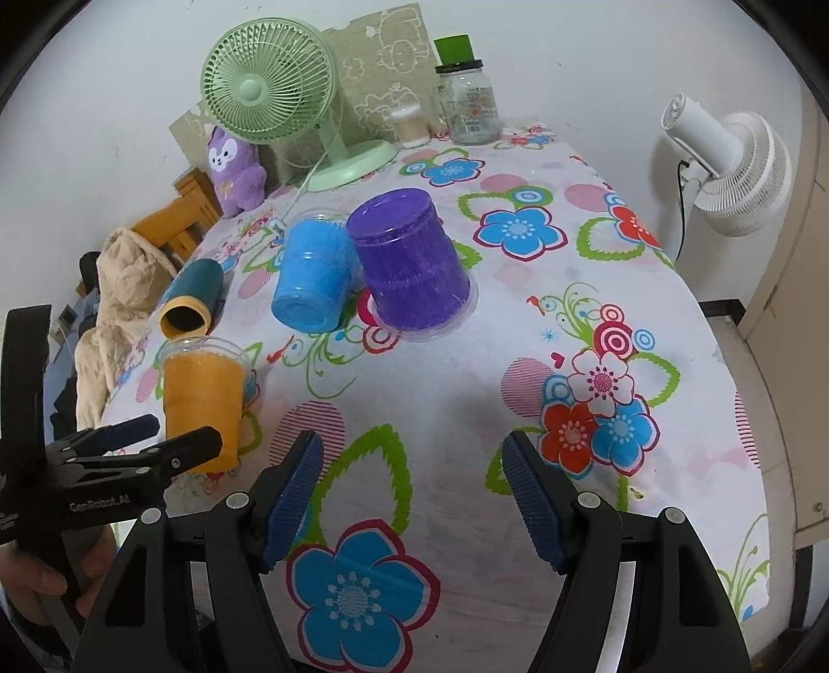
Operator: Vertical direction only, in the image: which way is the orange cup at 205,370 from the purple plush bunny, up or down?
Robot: Down.
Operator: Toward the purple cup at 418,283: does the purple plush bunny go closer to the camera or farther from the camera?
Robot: Closer.
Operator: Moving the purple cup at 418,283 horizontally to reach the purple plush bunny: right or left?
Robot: Left.
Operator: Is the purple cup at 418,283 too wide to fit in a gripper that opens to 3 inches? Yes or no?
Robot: No.
